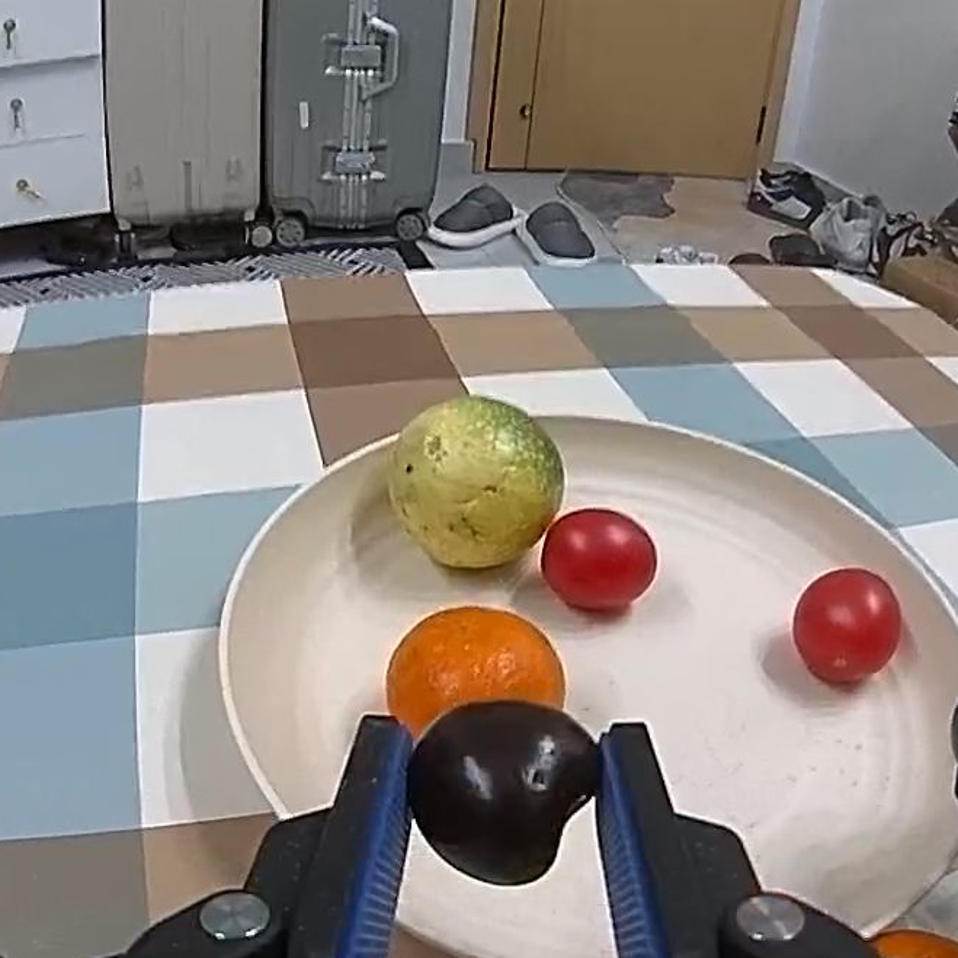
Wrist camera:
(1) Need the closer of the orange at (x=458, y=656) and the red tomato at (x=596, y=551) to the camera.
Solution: orange
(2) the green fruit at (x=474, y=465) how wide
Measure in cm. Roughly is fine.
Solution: 5
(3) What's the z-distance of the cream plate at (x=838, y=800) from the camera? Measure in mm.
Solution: 206
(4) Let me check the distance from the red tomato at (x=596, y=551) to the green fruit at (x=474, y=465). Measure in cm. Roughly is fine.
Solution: 4
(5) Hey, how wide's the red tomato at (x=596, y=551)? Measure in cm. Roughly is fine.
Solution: 3
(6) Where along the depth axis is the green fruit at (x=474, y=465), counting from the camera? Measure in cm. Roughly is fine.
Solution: 24
